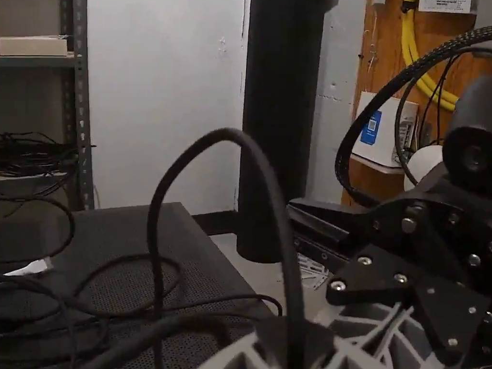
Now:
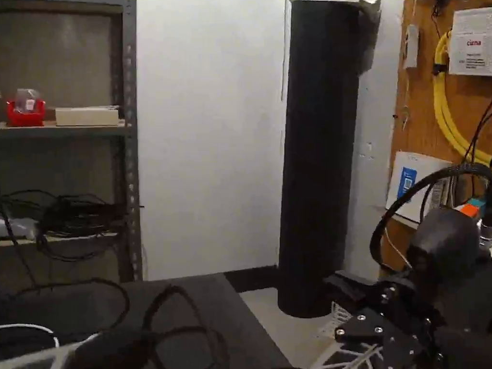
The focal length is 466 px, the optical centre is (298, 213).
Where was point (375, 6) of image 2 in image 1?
out of view
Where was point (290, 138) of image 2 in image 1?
[251, 76]
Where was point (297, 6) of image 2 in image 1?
out of view
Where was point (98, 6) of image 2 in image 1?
out of view
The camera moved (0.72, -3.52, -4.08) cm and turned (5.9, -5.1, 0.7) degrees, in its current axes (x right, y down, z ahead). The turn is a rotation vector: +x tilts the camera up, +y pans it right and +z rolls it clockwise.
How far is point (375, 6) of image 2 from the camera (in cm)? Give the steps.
In image 1: out of view, so can't triangulate
Depth ≈ 168.9 cm
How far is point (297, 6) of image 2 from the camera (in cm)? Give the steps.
In image 1: out of view, so can't triangulate
Depth ≈ 170.8 cm
